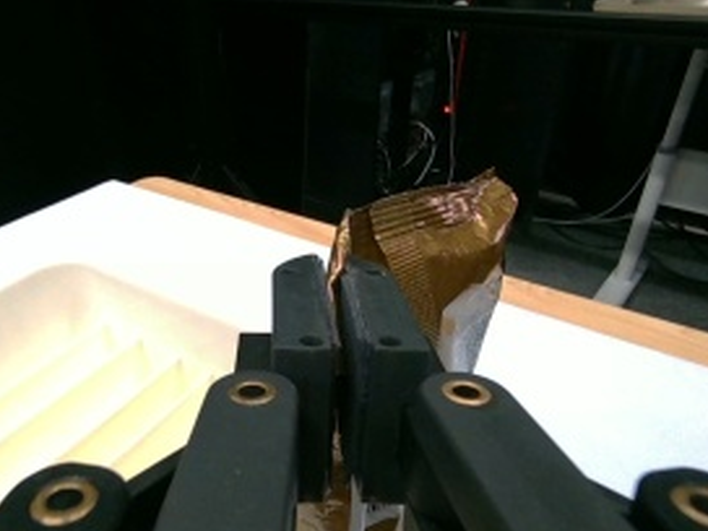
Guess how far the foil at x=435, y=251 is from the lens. approximately 0.123 m
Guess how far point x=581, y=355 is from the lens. approximately 0.373 m
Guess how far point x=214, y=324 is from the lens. approximately 0.251 m
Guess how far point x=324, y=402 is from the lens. approximately 0.080 m
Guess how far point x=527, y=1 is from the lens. approximately 1.532 m
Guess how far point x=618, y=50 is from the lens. approximately 1.726 m
